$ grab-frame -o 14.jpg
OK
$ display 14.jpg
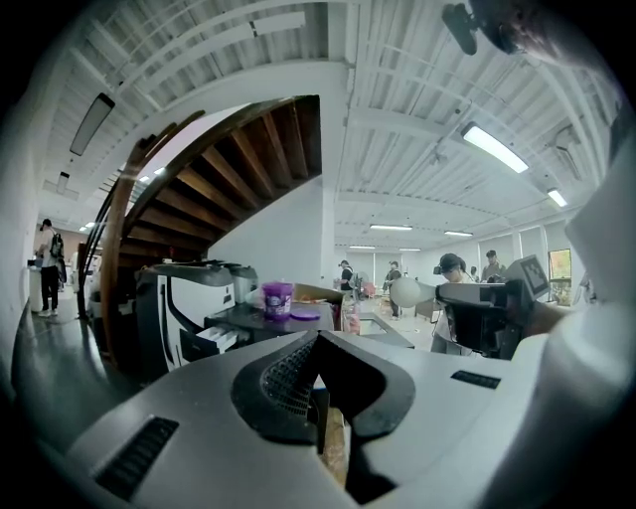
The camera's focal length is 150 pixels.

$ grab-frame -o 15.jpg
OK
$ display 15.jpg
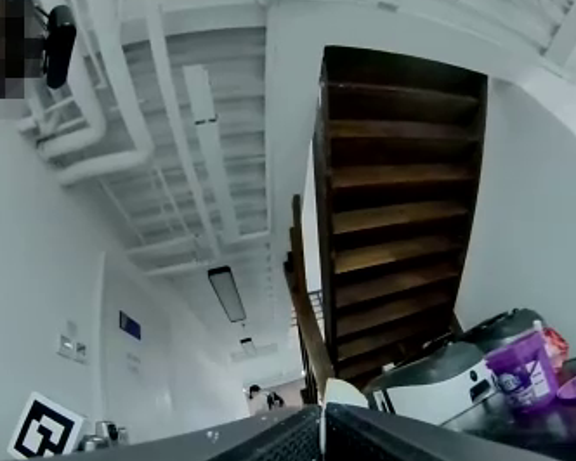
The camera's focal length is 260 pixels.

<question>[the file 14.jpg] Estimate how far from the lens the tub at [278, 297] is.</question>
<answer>approx. 0.70 meters</answer>
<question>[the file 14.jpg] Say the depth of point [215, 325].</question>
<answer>approx. 0.59 meters</answer>
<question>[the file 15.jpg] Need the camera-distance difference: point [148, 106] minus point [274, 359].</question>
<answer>approx. -3.39 meters</answer>
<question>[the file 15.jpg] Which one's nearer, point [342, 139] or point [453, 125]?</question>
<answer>point [342, 139]</answer>
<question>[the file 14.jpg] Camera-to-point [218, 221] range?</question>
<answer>approx. 1.76 meters</answer>
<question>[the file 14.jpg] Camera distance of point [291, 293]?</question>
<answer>approx. 0.75 meters</answer>
